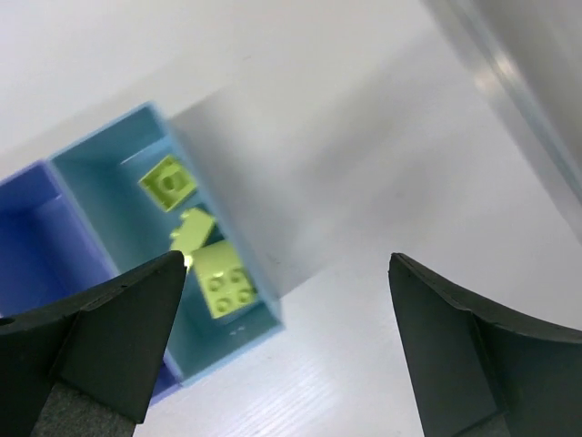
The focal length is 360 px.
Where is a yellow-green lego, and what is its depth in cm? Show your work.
Pixel: (168, 182)
Edge pixels: (153, 167), (183, 199)
Size in the image = √((183 - 153)² + (199 - 167)²) = 44 px
Physical size ≈ 3.3 cm
Depth = focal length × physical size / size in the image = 360 × 3.3 / 44 = 27.0 cm
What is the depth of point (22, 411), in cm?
6.7
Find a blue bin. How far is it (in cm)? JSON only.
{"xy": [102, 168], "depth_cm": 27.6}
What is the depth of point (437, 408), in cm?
9.8
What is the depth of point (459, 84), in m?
0.307
